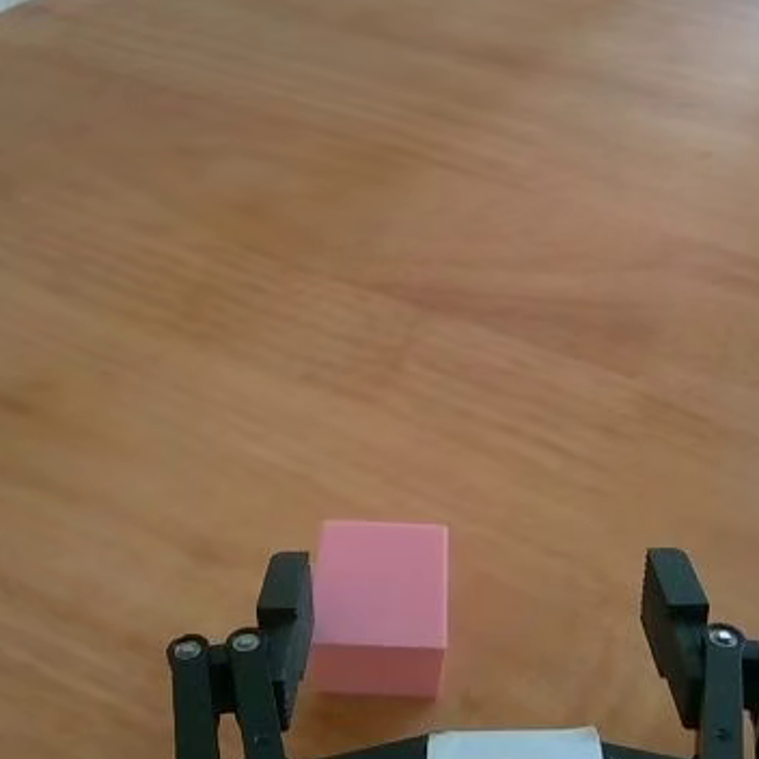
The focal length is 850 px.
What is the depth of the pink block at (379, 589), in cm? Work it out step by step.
True size ≈ 3.9 cm
Opposite edges: (375, 694), (382, 526)
Size in pixels = √((382 − 375)² + (694 − 526)²) = 168 px
Distance from the camera = focal length × true size ÷ size in pixels = 850 × 3.9 ÷ 168 = 19.7 cm
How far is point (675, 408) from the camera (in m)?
0.264
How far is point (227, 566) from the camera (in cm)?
22.4
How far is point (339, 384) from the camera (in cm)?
26.6
